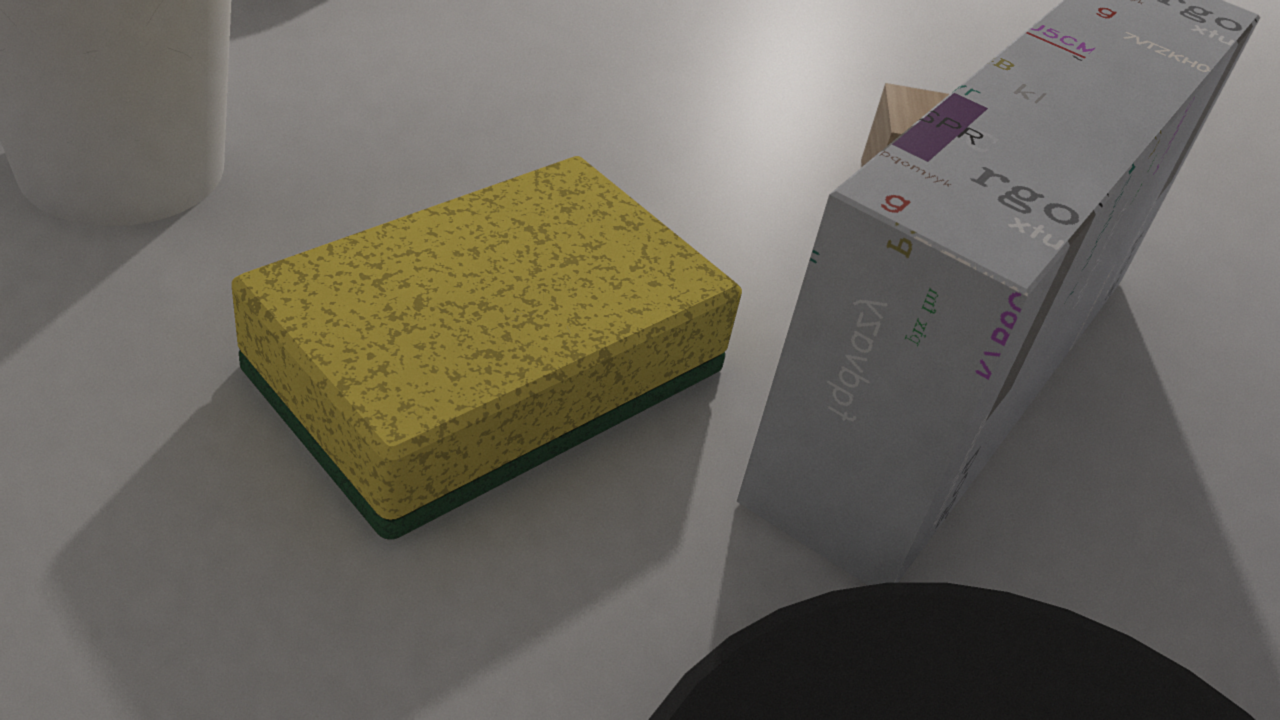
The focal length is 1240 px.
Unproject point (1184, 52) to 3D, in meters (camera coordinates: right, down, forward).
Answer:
(0.132, -0.074, 0.299)

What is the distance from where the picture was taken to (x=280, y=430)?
291 mm

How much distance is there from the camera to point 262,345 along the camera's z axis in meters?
0.284

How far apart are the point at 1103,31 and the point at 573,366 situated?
0.502ft

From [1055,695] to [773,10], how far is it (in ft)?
1.027

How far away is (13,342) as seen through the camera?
0.300 metres

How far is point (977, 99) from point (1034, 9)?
28.4cm

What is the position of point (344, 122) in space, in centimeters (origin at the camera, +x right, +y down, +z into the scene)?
(-9.3, -7.4, 38.7)

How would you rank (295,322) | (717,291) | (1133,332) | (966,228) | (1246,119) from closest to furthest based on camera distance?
(966,228) → (295,322) → (717,291) → (1133,332) → (1246,119)

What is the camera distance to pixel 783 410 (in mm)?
270

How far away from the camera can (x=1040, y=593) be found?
11.36 inches

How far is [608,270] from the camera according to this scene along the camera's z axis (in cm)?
30.6

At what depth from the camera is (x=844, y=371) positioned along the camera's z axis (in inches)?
9.99

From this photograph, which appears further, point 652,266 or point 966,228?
point 652,266

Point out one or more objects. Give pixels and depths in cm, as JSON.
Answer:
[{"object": "sponge", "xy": [479, 337], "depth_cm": 28.2}]

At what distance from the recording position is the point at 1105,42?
29.7 centimetres

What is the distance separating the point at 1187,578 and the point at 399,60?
0.289 m

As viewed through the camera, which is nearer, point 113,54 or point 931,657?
point 931,657
